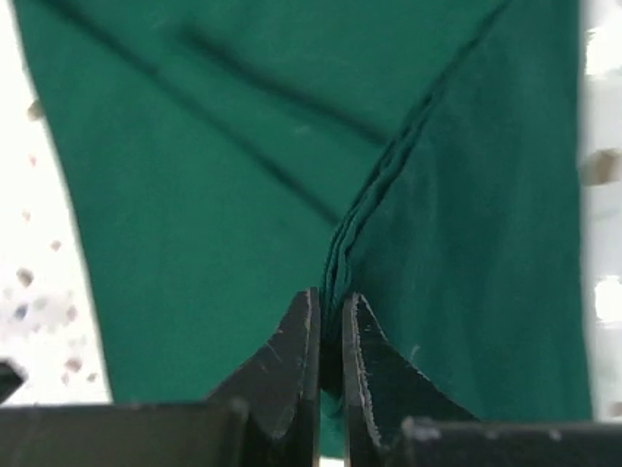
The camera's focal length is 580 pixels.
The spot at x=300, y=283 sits 359 millimetres from the camera.
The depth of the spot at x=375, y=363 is 96 millimetres.
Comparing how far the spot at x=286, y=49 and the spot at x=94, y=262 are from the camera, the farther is the spot at x=94, y=262.
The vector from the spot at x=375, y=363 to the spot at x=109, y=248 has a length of 379 millimetres.
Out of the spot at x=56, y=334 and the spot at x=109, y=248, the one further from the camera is the spot at x=56, y=334.
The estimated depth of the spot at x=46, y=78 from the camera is 436 millimetres.
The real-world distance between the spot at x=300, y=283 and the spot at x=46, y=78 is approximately 252 millimetres.
